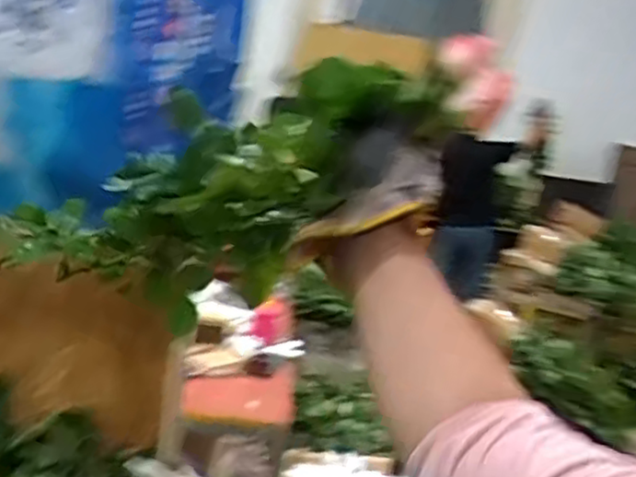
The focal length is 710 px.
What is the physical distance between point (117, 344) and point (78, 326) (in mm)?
62

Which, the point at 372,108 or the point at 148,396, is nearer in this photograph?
the point at 372,108

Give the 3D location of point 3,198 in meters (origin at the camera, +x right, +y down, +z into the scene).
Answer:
(-0.439, -0.056, 0.979)

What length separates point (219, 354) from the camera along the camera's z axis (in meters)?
1.711

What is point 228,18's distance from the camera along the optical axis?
3.125 ft

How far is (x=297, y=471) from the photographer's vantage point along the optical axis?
2.202 metres

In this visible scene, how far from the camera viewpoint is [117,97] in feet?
3.138

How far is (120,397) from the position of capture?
41.14 inches

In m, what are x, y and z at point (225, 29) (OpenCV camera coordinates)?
(-0.125, -0.284, 0.956)

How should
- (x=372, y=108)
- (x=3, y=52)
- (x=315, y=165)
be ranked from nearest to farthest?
(x=372, y=108), (x=315, y=165), (x=3, y=52)

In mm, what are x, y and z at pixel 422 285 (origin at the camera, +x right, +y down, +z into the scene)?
(78, 36, 532)

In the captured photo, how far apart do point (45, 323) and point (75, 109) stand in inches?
12.49

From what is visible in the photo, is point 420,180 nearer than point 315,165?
Yes

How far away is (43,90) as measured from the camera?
951 mm

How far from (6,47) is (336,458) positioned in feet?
5.701

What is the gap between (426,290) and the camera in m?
0.532

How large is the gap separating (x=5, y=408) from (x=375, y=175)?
74.3cm

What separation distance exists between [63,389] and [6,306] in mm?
151

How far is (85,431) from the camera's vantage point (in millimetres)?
1055

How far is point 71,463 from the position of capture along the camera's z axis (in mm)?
1049

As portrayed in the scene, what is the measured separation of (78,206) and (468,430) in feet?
1.682

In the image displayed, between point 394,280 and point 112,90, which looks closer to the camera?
point 394,280

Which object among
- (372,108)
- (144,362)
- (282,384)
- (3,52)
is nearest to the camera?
(372,108)
